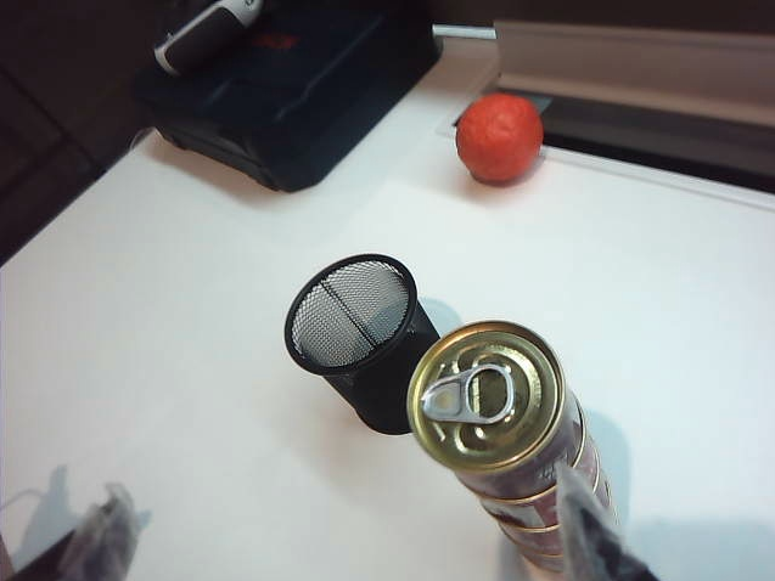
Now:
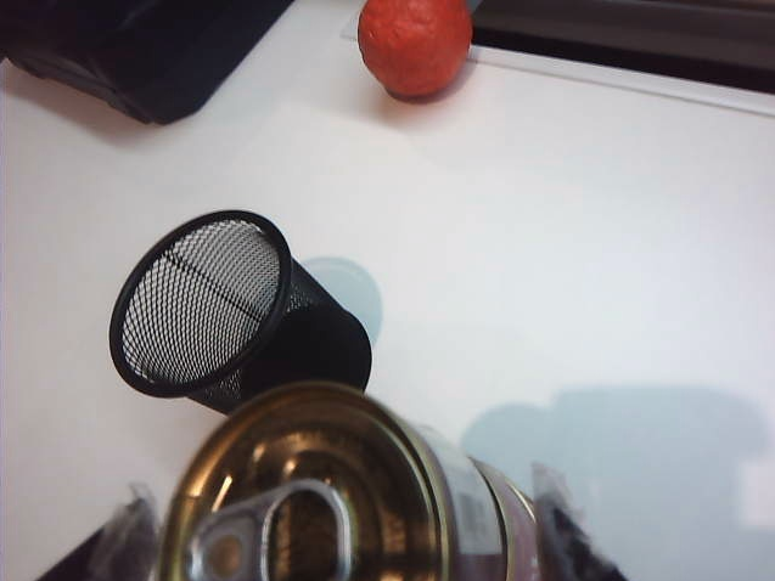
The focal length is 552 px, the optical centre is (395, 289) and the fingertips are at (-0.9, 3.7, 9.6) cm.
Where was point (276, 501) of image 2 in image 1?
[472, 373]
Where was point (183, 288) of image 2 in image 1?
[328, 308]
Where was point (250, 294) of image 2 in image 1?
[368, 320]
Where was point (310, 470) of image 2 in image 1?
[490, 362]
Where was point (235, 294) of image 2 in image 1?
[358, 318]
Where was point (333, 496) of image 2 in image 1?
[505, 371]
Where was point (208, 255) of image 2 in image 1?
[348, 286]
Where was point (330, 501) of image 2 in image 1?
[502, 373]
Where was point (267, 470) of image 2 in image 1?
[464, 363]
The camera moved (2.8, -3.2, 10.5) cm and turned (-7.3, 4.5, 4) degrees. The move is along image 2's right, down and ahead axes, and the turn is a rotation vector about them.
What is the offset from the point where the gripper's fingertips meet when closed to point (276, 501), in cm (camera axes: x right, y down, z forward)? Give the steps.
Match in image 1: (472, 373)
Lens distortion: small
Without the rotation = (472, 373) rotated by (7.3, -4.5, -4) degrees = (431, 298)
Parallax in y = 298 - 501 = -203 px
Pixels from centre = 298 - 289 = 9 px
Depth = (focal length × move down - pixels from centre × move ahead) / parallax = (552 × (-3.2) - 9 × 10.5) / (-203) = (-1766.4 - 94.5) / (-203) = -1860.9 / (-203) = 9.2 cm
Right of the camera = (x - centre x) × depth / focal length = (276 - 395) × 9.2 / 552 = -2.0 cm
Down from the camera = (y - centre y) × depth / focal length = (501 - 289) × 9.2 / 552 = 3.5 cm
Offset = (right, down, depth) - fingertips = (-2.0, 3.5, 9.2) - (-0.9, 3.7, 9.6) = (-1.1, -0.2, -0.4) cm
Between the fingers? yes
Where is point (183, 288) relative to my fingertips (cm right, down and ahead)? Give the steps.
Match in image 1: (328, 308)
Lens distortion: small
Without the rotation = (328, 308) rotated by (7.3, -4.5, -4) degrees = (282, 244)
Parallax in x = 282 - 183 = 99 px
Pixels from centre = 282 - 395 = -113 px
Depth = (focal length × move right - pixels from centre × move ahead) / parallax = (552 × 2.8 - (-113) × 10.5) / 99 = (1545.6 - (-1186.5)) / 99 = 2732.1 / 99 = 27.6 cm
Right of the camera = (x - centre x) × depth / focal length = (183 - 395) × 27.6 / 552 = -10.6 cm
Down from the camera = (y - centre y) × depth / focal length = (288 - 289) × 27.6 / 552 = -0.1 cm
Offset = (right, down, depth) - fingertips = (-10.6, -0.1, 27.6) - (-0.9, 3.7, 9.6) = (-9.7, -3.8, 18.0) cm
Between the fingers? no
